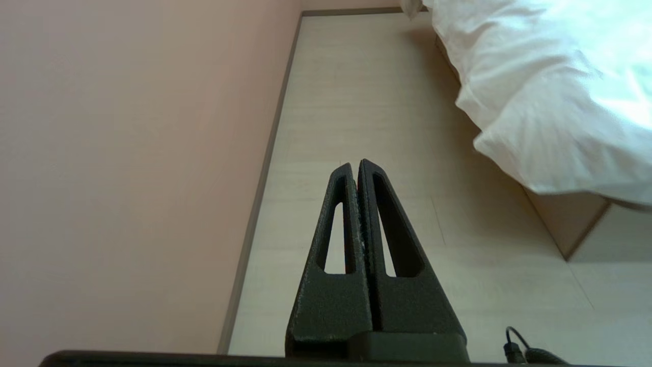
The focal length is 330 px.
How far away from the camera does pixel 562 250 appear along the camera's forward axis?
882 millimetres

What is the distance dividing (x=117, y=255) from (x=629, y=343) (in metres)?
1.002

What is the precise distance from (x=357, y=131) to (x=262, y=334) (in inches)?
33.70

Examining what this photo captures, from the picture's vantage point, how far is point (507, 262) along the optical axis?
88.3cm

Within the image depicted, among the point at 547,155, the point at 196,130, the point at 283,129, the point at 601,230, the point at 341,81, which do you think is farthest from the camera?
the point at 341,81

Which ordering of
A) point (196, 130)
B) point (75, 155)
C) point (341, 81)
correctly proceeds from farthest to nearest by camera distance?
1. point (341, 81)
2. point (196, 130)
3. point (75, 155)

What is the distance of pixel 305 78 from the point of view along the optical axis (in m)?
1.713

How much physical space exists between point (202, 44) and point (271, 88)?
64.2 centimetres

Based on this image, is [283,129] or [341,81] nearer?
[283,129]

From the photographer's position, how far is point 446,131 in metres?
1.321

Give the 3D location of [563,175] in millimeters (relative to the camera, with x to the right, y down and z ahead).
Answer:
(394, -21, 552)

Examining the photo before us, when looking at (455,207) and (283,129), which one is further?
(283,129)

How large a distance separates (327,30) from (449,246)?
1783 mm

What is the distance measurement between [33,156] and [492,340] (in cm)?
86.0

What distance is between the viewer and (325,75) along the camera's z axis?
1.723 metres

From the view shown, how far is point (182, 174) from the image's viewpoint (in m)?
0.566

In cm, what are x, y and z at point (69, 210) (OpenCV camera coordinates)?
(-25.3, 2.2, 32.3)

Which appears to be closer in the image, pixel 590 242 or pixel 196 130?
pixel 196 130

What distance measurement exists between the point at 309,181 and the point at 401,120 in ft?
1.685

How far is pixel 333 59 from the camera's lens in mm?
1856

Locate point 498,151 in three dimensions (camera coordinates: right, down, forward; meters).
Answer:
(0.327, -0.071, 0.634)

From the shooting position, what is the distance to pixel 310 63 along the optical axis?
183.5cm

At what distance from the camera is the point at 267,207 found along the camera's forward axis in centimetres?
106.9
